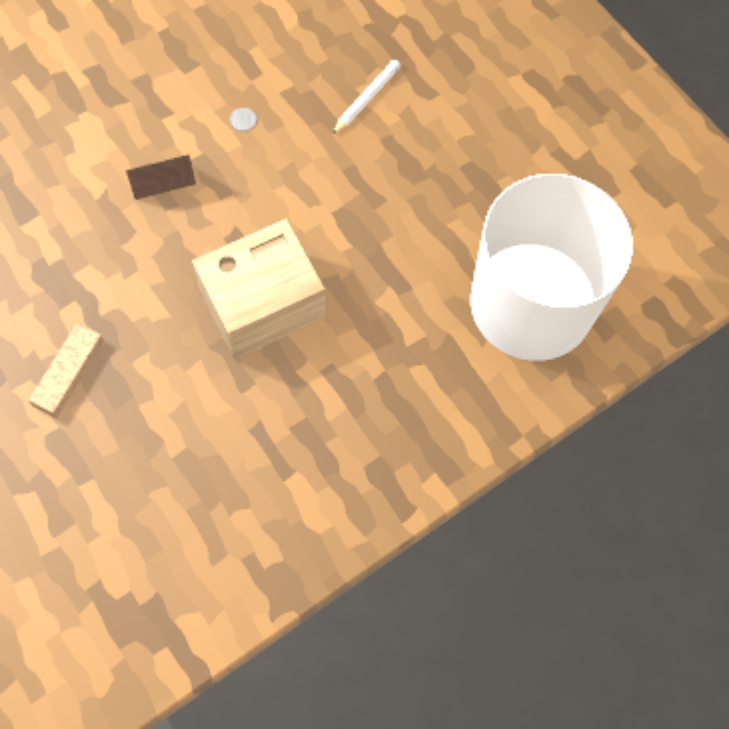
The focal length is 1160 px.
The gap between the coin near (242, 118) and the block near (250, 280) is 128mm.
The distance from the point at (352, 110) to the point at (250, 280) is 218mm.
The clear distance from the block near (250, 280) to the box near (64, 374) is 90mm.
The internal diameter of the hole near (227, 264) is 15mm.
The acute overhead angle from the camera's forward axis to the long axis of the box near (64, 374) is 21 degrees.
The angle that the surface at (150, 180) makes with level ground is 90 degrees.
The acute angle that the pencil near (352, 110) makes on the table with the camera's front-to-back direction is 33 degrees.
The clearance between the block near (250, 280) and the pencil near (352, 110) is 122mm.
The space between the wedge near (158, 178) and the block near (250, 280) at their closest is 97mm.
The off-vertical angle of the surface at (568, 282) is 90 degrees.
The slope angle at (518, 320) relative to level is 88 degrees.
